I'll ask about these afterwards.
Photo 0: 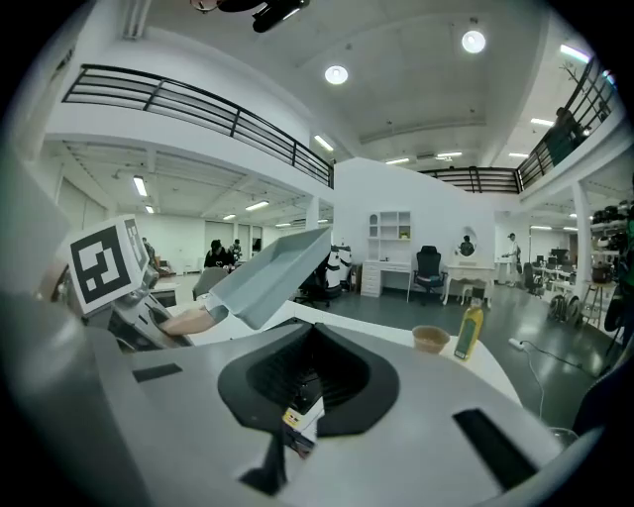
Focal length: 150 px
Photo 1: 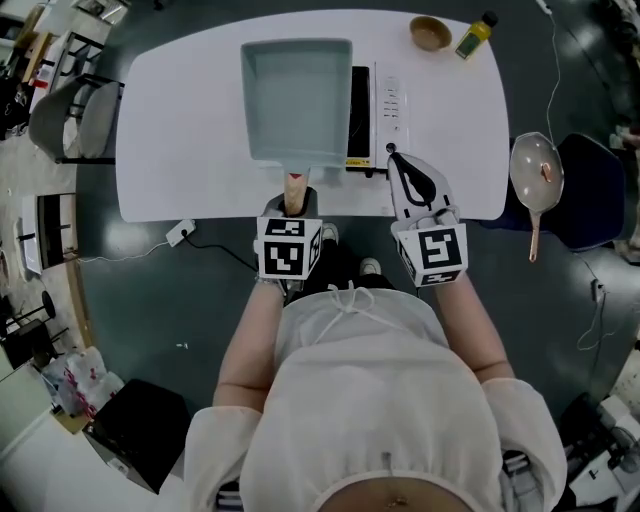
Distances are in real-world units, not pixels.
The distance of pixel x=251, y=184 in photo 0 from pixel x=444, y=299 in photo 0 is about 5.06m.
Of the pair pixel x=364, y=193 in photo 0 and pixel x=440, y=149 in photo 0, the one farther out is pixel x=440, y=149 in photo 0.
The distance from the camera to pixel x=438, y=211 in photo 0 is 2.60m.
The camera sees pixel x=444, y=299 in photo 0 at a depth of 2.41m.
